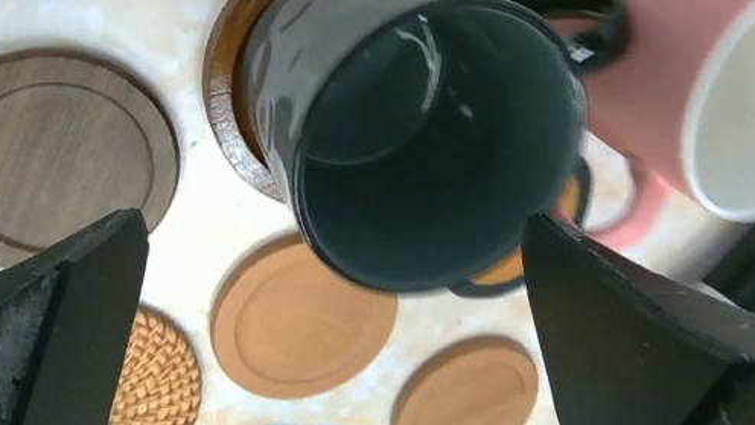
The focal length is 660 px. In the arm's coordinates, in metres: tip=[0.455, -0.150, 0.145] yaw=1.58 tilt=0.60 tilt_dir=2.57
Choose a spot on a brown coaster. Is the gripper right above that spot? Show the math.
Brown coaster: pixel (46, 139)
Where the gripper would land: (292, 184)
Gap right in the image: about -0.064 m
Gap up in the image: about -0.012 m (measured parallel to the ground, though from here the point appears above the landing spot)
Image right, in the arm's axes = (cos(yaw), sin(yaw)) = (cos(1.58), sin(1.58)) = (-0.009, 1.000)
Image up, in the arm's axes = (-sin(yaw), cos(yaw)) = (-1.000, -0.009)
Move = gap right * image right + gap up * image up = -0.064 * (-0.009, 1.000) + (-0.012) * (-1.000, -0.009) = (0.013, -0.064) m
Goal = tip + move = (0.455, -0.150) + (0.013, -0.064) = (0.468, -0.214) m
Distance to move = sqrt(0.013^2 + (-0.064)^2) = 0.065 m
Lined up (within 0.02 m)? 0.065 >= 0.02, so no
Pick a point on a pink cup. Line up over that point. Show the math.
Pink cup: pixel (742, 101)
Where the gripper would land: (292, 184)
Gap right in the image: about 0.158 m
Gap up in the image: about 0.007 m
Image right, in the arm's axes = (cos(yaw), sin(yaw)) = (cos(1.58), sin(1.58)) = (-0.009, 1.000)
Image up, in the arm's axes = (-sin(yaw), cos(yaw)) = (-1.000, -0.009)
Move = gap right * image right + gap up * image up = 0.158 * (-0.009, 1.000) + 0.007 * (-1.000, -0.009) = (-0.008, 0.158) m
Goal = tip + move = (0.455, -0.150) + (-0.008, 0.158) = (0.447, 0.008) m
Distance to move = sqrt((-0.008)^2 + 0.158^2) = 0.158 m
Lined up before moving (within 0.02 m)? 0.158 >= 0.02, so no
